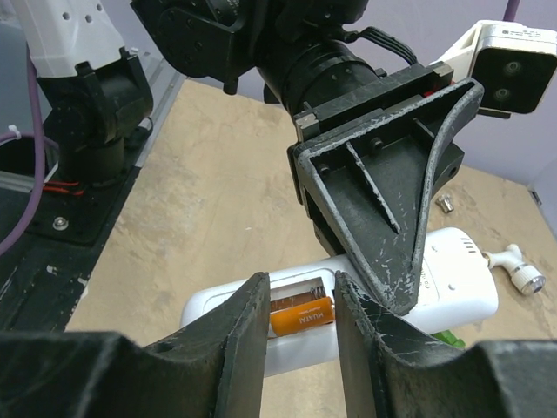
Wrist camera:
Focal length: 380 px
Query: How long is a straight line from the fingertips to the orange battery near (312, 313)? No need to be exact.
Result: 2cm
